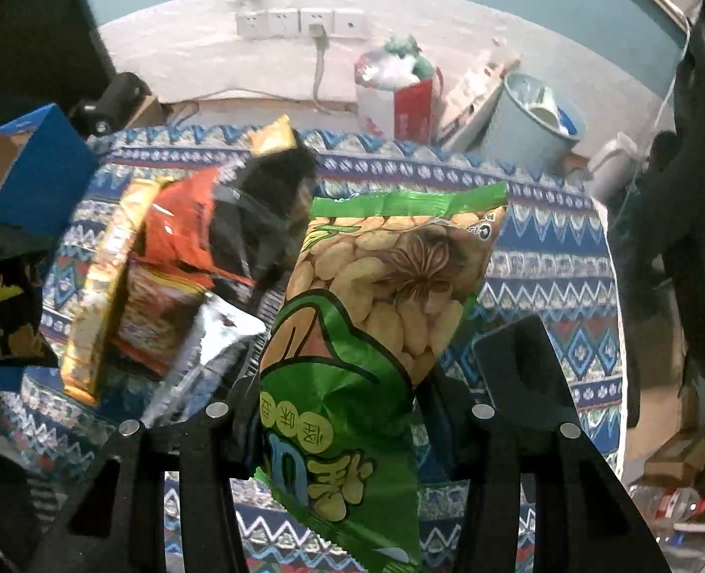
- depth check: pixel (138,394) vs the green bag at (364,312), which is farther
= pixel (138,394)
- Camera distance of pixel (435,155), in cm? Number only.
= 27.4
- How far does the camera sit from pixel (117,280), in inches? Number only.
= 8.0
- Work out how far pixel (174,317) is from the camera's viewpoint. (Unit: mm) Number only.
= 184
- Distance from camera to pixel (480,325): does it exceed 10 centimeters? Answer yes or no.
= yes
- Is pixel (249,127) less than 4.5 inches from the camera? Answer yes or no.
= no
